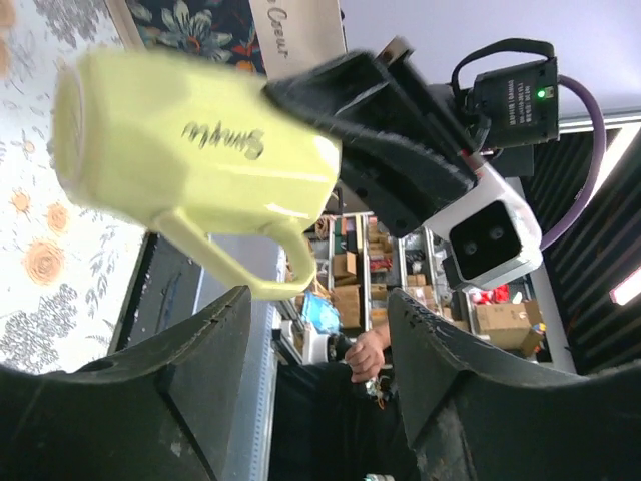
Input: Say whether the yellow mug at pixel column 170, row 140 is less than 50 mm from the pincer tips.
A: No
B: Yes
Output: A
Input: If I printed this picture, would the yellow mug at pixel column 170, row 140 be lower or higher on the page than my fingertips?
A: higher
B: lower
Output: A
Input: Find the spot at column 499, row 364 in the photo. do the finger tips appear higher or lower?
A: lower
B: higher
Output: B
